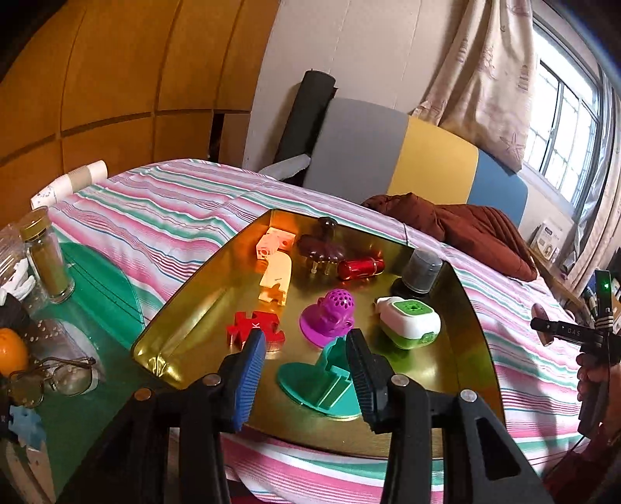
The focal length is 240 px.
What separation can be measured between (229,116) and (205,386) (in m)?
1.31

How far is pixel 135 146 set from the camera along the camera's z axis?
1.871 feet

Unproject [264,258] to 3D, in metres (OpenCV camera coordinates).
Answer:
(-0.051, -0.016, 0.300)

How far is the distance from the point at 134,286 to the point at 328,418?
22.9 centimetres

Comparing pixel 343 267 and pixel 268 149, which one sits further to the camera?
pixel 268 149

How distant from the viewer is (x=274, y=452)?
5.07 inches

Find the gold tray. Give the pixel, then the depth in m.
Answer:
[186, 333], 0.186 m

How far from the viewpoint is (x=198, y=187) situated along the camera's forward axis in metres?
0.47

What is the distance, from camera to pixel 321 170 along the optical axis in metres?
1.02

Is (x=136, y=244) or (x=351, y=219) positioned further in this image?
(x=351, y=219)

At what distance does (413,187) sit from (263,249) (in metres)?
0.89

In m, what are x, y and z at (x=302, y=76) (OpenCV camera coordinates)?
(-0.016, -1.083, 1.010)

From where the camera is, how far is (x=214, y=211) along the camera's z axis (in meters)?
0.37

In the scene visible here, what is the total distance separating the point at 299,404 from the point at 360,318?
120mm

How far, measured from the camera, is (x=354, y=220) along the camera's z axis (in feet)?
1.55

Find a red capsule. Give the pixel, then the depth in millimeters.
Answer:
[360, 268], 296 millimeters

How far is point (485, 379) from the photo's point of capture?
0.15 metres

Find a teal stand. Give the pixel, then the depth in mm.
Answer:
(316,384), 148 mm

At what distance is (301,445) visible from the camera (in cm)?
9.5
